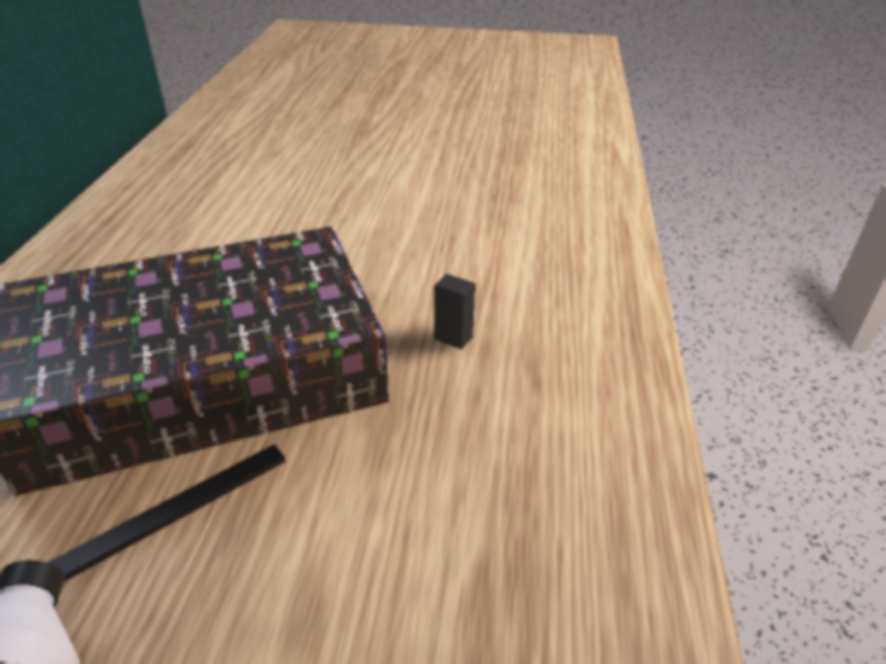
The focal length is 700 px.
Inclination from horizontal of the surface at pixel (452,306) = 90 deg
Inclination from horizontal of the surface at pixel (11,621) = 39 deg
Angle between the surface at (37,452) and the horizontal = 90 deg
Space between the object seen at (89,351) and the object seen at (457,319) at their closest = 5.5 centimetres
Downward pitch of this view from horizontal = 39 deg
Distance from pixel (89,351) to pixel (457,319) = 25.7 centimetres
